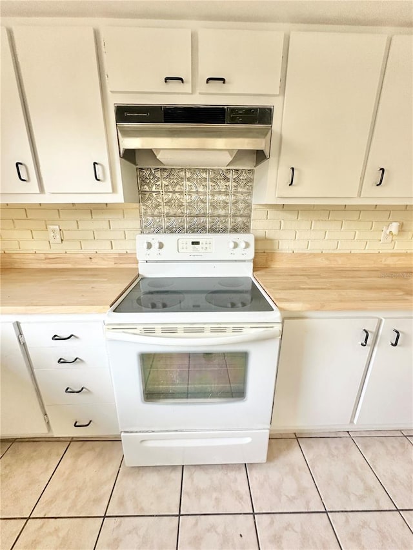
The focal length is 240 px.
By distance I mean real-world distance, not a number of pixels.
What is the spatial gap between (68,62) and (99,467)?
202 centimetres

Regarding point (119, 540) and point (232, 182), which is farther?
point (232, 182)

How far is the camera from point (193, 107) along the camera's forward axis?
1.13 meters

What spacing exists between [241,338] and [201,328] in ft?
0.58

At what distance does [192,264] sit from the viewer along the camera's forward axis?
59.8 inches

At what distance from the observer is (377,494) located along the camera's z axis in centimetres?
119

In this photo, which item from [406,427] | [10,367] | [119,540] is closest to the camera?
[119,540]

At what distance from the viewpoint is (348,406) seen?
4.44 feet

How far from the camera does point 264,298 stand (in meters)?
1.25

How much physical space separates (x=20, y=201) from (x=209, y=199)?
1053mm

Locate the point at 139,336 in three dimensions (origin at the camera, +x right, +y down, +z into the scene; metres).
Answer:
(-0.29, 0.26, 1.04)

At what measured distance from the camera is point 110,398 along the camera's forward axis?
1.28 m

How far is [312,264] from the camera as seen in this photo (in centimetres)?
168

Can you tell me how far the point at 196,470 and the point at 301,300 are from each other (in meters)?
1.07

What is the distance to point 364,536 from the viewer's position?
1.04 meters

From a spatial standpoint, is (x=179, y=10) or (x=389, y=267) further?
(x=389, y=267)

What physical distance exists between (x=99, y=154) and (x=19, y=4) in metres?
0.62

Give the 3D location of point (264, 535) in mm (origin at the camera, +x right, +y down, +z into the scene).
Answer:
(249, 1123, 1038)

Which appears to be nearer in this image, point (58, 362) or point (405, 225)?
point (58, 362)

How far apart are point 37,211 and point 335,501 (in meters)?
2.32

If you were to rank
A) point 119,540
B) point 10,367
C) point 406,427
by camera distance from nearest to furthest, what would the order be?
point 119,540, point 10,367, point 406,427

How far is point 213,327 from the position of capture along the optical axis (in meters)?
1.05

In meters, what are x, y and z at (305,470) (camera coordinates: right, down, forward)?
(0.53, 1.05, 1.30)
